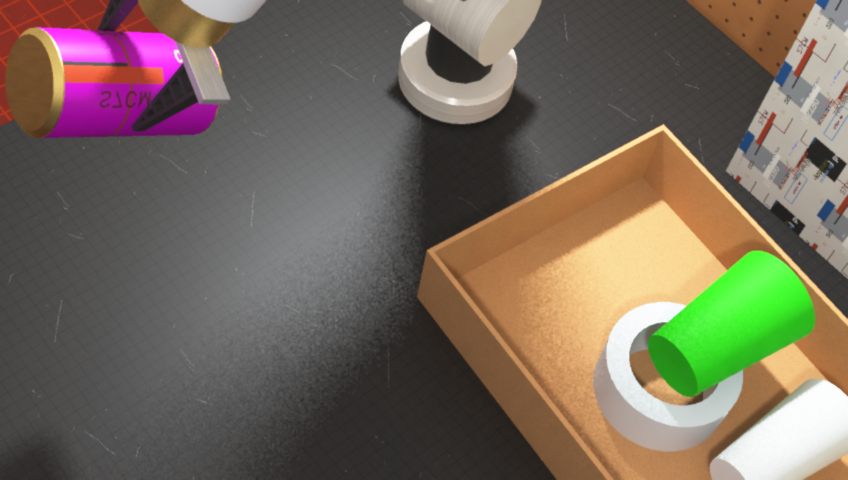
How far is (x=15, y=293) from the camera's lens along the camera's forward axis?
1014mm

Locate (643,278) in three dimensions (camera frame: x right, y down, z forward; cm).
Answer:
(19.5, 3.4, 108.8)

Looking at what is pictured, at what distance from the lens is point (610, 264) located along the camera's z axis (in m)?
1.09

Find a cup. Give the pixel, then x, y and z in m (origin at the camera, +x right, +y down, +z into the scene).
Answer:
(732,324), at (0.236, 0.065, 0.937)

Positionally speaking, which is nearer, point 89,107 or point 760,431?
point 89,107

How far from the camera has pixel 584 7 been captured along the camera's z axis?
1.27 m

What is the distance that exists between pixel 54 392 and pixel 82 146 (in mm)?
245

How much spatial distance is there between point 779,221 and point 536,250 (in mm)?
239

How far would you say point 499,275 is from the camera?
107.3 cm

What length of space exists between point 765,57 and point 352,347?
706 mm

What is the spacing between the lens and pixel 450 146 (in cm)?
114.9

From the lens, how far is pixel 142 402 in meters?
0.97

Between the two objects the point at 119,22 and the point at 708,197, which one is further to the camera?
the point at 708,197

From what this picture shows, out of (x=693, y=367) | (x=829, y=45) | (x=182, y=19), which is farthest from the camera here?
(x=829, y=45)

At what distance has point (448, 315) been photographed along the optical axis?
1015 mm

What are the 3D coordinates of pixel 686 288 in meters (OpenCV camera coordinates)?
(0.233, 0.043, 1.087)

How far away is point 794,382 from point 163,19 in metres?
0.63

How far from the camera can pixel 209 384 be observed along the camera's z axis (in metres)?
0.99
